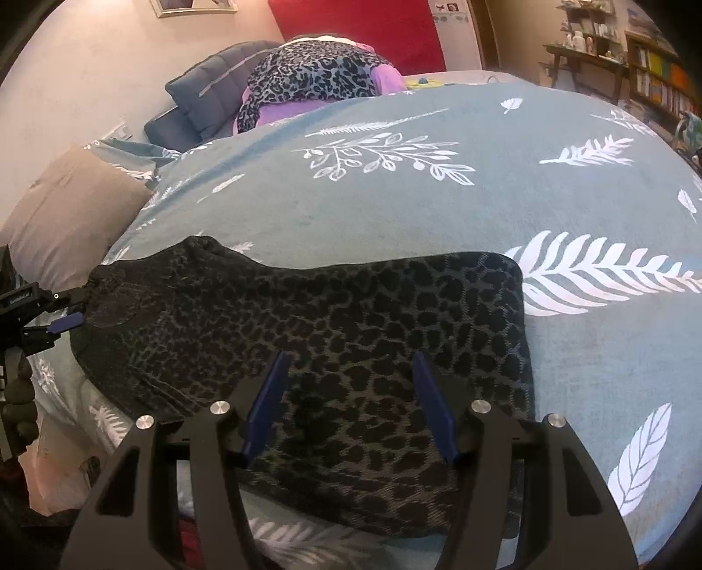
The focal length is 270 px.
Is the grey cushion at pixel 211,92 located more distant from the camera compared to the blue-grey feather-print blanket at pixel 439,211? True or false?
true

Say whether the surface at 477,79 sits closer to the lens than the surface at 161,241 does. True or false?
false

Give an estimate of the distance between the surface at 169,432 and the grey cushion at pixel 211,92.
157.4cm

Depth-wise, which is further back, the surface at 168,316 or the surface at 220,101?
the surface at 220,101

hey which is further back, the surface at 366,508 or the surface at 357,295
the surface at 357,295

what depth is the surface at 169,432 at
6.2cm

